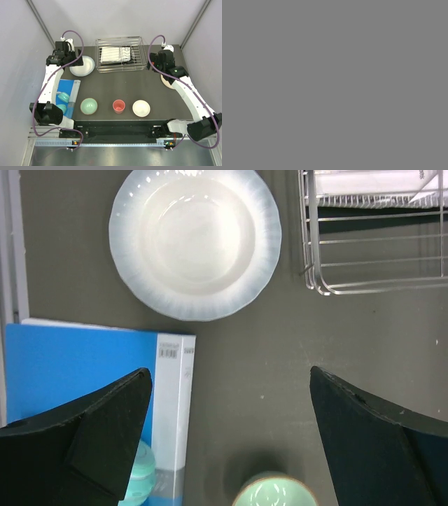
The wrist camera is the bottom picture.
How far ahead of the fingertips is the plate located at x=196, y=240, measured along the gripper's pointing direction? Answer in metres.
The plate located at x=196, y=240: 0.246 meters.

How big is the gap between the gripper tips and the mint-green bowl located at x=274, y=494? Answer in metres.
It measures 0.295 meters.

For alignment with the plate located at x=196, y=240, what lateral step should the arm take? Answer in metres.
It comes to 0.043 meters left.

